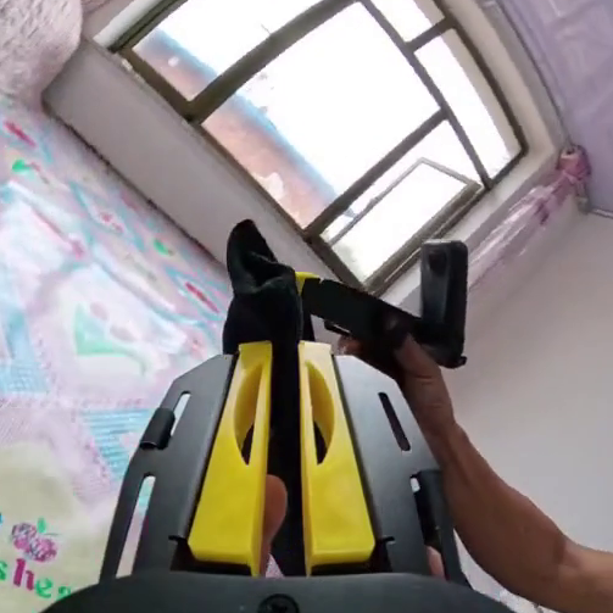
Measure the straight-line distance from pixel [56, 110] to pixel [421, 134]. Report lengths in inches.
~82.9 in
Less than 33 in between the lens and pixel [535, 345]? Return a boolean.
False
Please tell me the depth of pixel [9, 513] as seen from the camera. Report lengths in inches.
~7.2 in
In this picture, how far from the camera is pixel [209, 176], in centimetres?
~163.2 cm
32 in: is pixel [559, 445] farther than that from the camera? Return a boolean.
True
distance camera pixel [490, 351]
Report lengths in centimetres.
~212.7 cm
